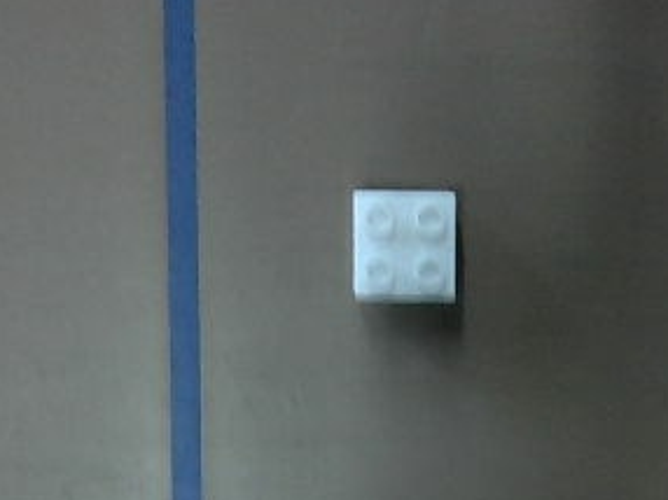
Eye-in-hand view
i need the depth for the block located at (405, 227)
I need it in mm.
~340 millimeters
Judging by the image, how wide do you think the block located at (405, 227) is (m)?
~0.032 meters
